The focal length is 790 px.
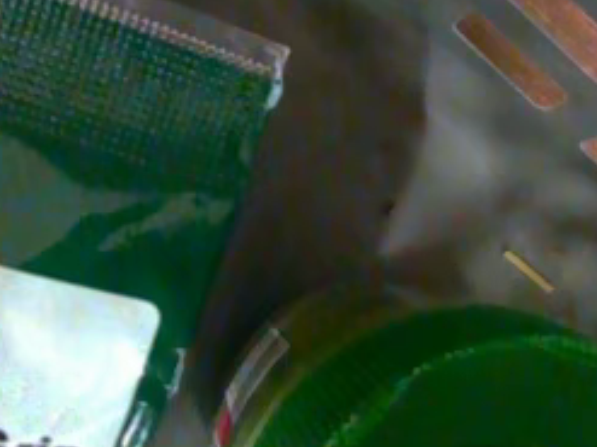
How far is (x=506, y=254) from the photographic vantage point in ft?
0.567

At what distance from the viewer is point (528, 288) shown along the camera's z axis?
0.173m

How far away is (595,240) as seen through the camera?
169 millimetres

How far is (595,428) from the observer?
0.086 m

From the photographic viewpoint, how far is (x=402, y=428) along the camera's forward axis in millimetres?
90
